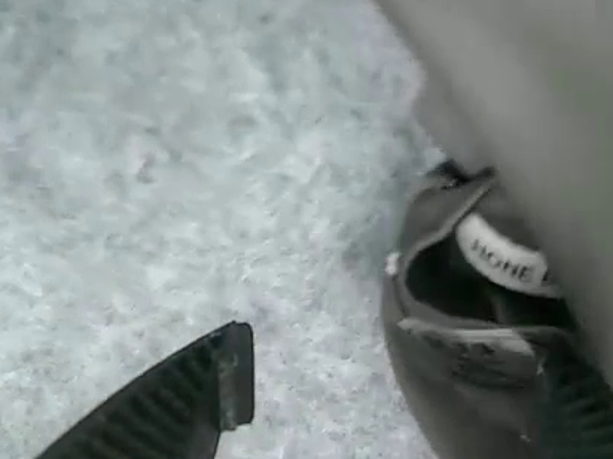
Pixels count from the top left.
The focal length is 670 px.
**Question:** Tell me which of the spot at (116, 421) and the spot at (274, 382) is more distant from the lens. Reply in plain English.
**Answer:** Of the spot at (116, 421) and the spot at (274, 382), the one with the larger depth is the spot at (274, 382).

**Question:** So how far away from us is the spot at (371, 388) in this picture (inches)? No need to be exact. Reply in plain English.
**Answer:** The photo places the spot at (371, 388) at a depth of 7 inches.

**Question:** how far between the spot at (274, 382) and the spot at (384, 85)
(Unit: inches) No need to be exact. Reply in plain English.
**Answer:** A straight line from the spot at (274, 382) to the spot at (384, 85) would be 3 inches long.

**Question:** Please report the distance between the lens and the spot at (286, 284). (Unit: inches) No need to be exact. Reply in plain English.
**Answer:** The camera's distance to the spot at (286, 284) comes out to 6 inches.

**Question:** Estimate the distance between the camera and the spot at (384, 85). (Unit: inches) No need to be exact. Reply in plain English.
**Answer:** From the lens, the spot at (384, 85) is about 5 inches away.

**Question:** What's the distance to the spot at (24, 262) from the camera position (inches)? No need to be exact. Reply in plain English.
**Answer:** In camera coordinates, the spot at (24, 262) has a depth of 6 inches.

**Question:** Looking at this photo, what's the depth of the spot at (351, 406) (inches)? No need to be exact. Reply in plain English.
**Answer:** The distance between the lens and the spot at (351, 406) is 7 inches.

